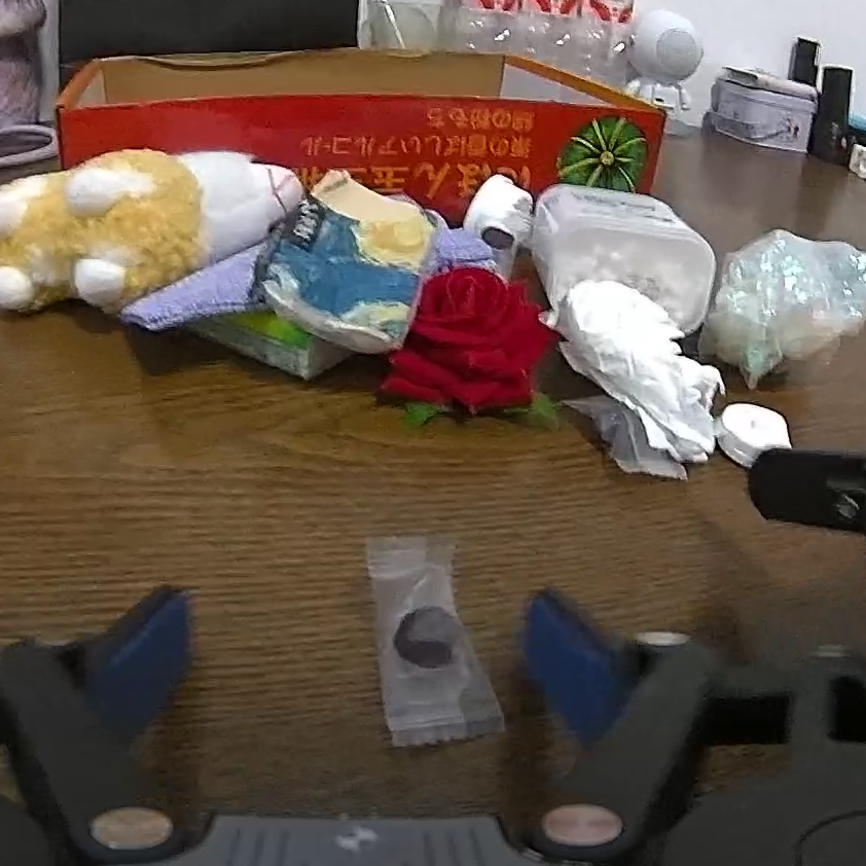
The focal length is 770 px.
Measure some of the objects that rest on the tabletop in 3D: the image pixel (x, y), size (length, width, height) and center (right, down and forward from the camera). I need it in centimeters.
- small clear plastic packet: [435, 688]; [4.0, 2.2, 1.7]; [-0.1, 4.4, 15.7] cm

